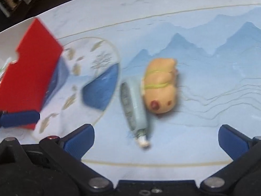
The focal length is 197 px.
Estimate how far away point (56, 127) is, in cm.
30.9
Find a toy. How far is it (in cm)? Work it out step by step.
Location: (161, 89)
Opposite edges: (159, 58), (159, 114)
Size in the image = 114 − 58 = 56 px
Actual size ≈ 7.6 cm
Depth = focal length × actual size ÷ size in the image = 197 × 7.6 ÷ 56 = 26.7 cm
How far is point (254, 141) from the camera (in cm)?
8.8
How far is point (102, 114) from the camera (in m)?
0.300
